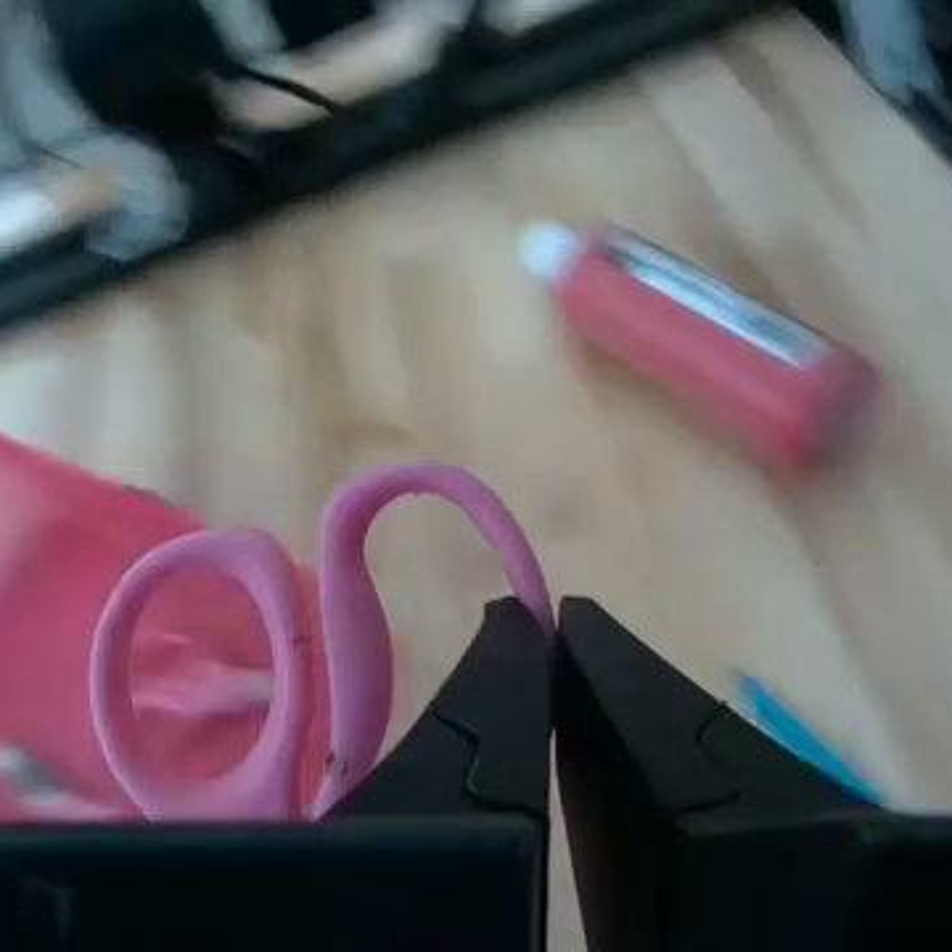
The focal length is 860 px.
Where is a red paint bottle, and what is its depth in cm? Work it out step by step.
Location: (786, 384)
Edge pixels: (662, 383), (717, 280)
Apparent size = sqrt((717 - 662)^2 + (383 - 280)^2) = 117 px
Real size: about 4.5 cm
Distance from the camera = focal length * real size / apparent size = 860 * 4.5 / 117 = 33.1 cm
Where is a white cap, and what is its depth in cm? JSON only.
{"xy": [551, 247], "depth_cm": 39.6}
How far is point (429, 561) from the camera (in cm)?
36.6
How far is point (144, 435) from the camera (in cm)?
47.2
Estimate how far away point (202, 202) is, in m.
0.524
